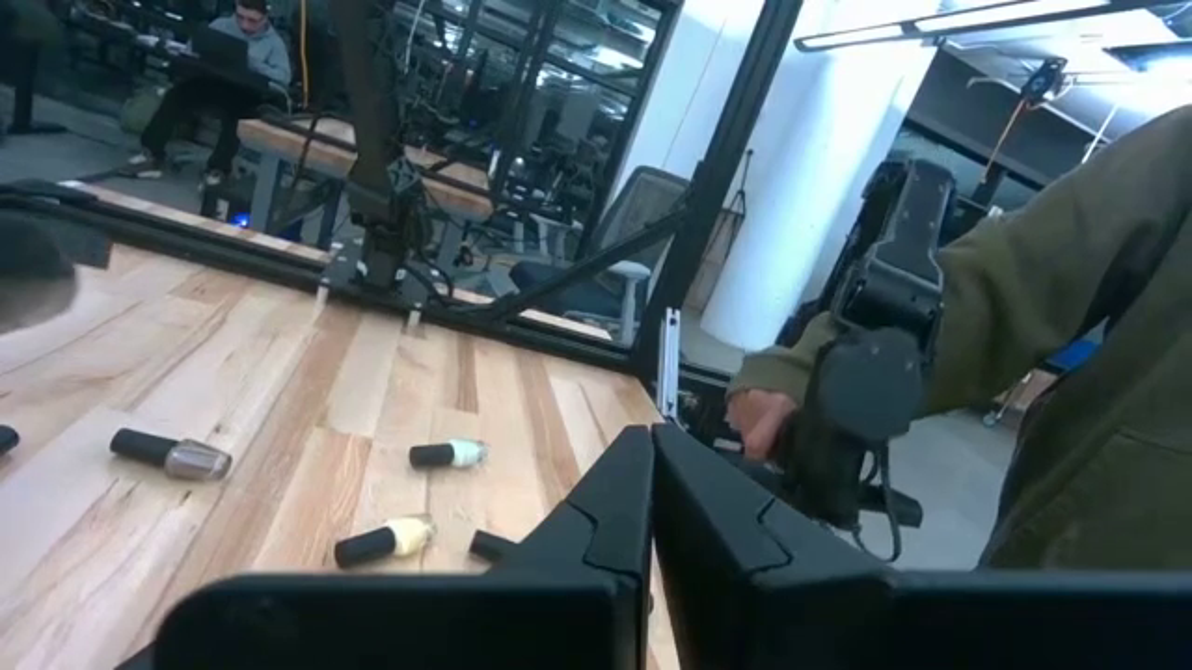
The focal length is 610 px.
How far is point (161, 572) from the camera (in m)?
0.300
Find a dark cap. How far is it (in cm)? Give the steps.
Position in the image: (142, 447)
Edge pixels: (112, 440), (168, 453)
Apparent size = √((168 - 112)² + (453 - 440)²) = 57 px
Actual size ≈ 3.3 cm
Depth = focal length · actual size / apparent size = 610 · 3.3 / 57 = 35.3 cm
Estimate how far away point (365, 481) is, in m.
0.425
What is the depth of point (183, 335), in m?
0.516
